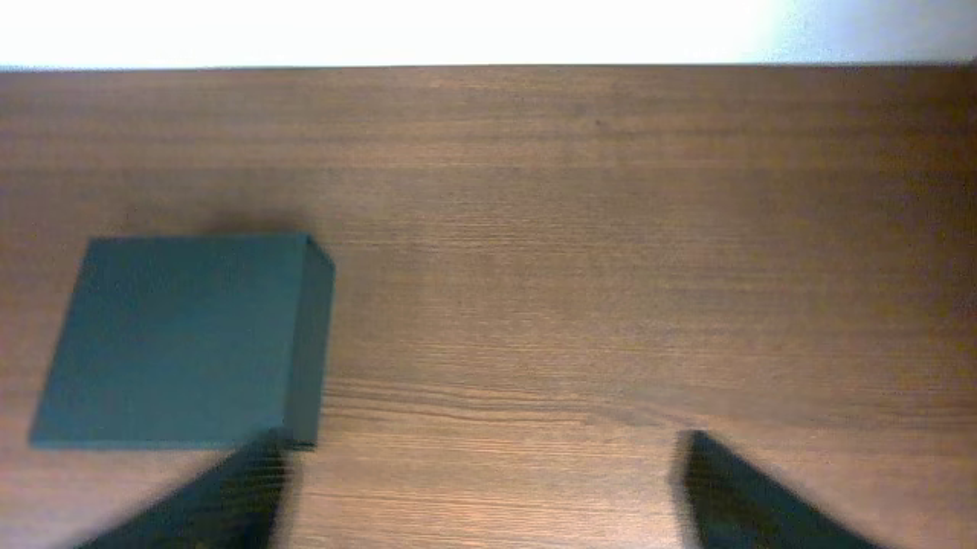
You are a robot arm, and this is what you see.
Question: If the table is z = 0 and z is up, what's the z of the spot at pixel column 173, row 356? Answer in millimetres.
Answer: 82

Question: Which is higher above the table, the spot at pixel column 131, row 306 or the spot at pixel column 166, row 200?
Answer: spot at pixel column 131, row 306

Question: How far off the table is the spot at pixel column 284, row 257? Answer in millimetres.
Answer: 83

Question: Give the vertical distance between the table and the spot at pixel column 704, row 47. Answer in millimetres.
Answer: 27

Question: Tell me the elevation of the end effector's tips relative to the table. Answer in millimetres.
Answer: 376

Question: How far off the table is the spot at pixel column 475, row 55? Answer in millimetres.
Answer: 16

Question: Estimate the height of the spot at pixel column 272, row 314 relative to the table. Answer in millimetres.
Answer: 82

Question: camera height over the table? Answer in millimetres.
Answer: 477

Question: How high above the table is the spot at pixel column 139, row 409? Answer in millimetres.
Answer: 82

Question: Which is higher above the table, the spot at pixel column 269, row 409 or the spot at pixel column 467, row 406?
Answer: spot at pixel column 269, row 409

